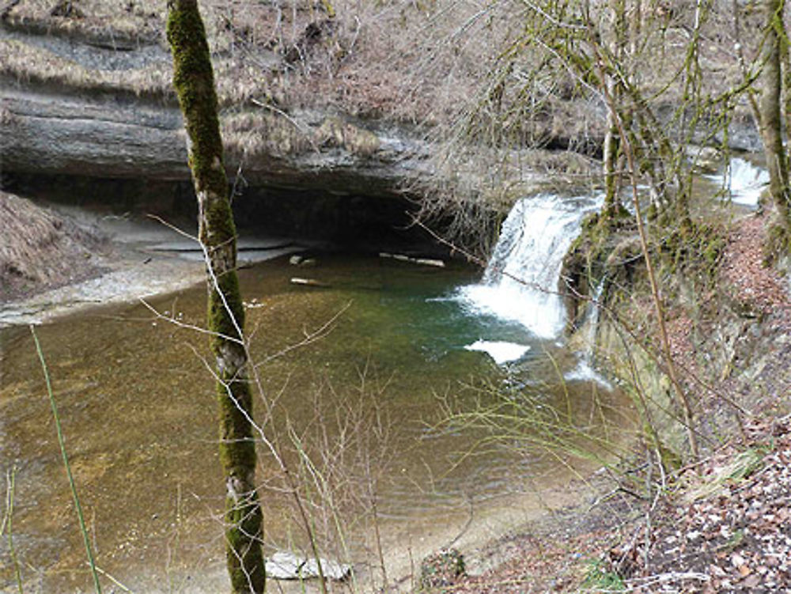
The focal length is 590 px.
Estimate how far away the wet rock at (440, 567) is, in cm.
402.0
